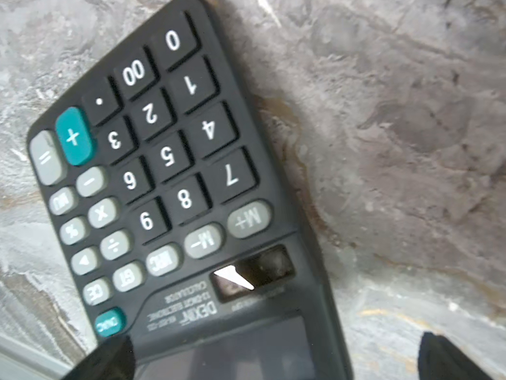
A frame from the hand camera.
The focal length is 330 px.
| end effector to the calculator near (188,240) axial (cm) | 3.9 |
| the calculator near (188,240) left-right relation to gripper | left |
